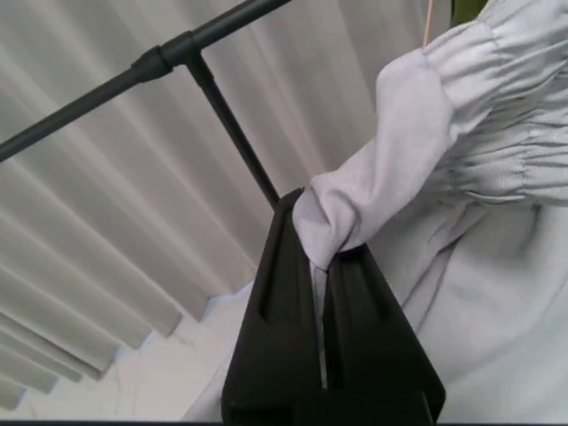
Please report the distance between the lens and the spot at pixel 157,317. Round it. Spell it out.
One hundred sixty-four centimetres.
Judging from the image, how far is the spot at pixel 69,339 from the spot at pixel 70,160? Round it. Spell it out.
Eighty centimetres.
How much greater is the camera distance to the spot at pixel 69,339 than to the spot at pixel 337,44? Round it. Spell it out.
Forty-three centimetres.
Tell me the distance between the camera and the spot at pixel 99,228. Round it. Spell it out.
One hundred thirty-three centimetres.
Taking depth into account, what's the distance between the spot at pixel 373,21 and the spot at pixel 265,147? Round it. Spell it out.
Forty-nine centimetres.
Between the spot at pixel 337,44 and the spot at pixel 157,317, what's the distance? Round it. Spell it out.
One hundred twenty-nine centimetres.
